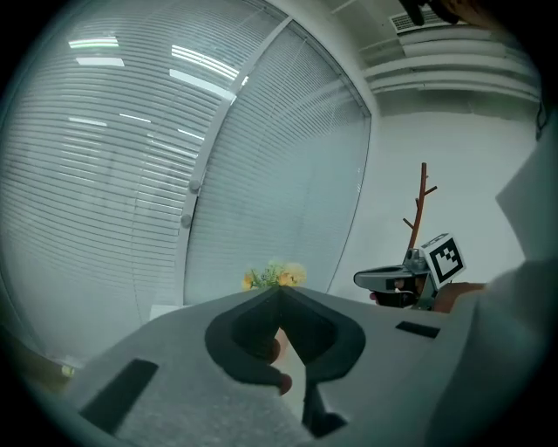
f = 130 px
What distance is the flowers from the camera at?
=> 31.1 cm.
Which object, the surface at (x=234, y=222) or the surface at (x=290, y=154), has more distance to the camera?
=> The surface at (x=290, y=154).
What depth does the camera see the surface at (x=177, y=292) at?
=> 36.2 cm.
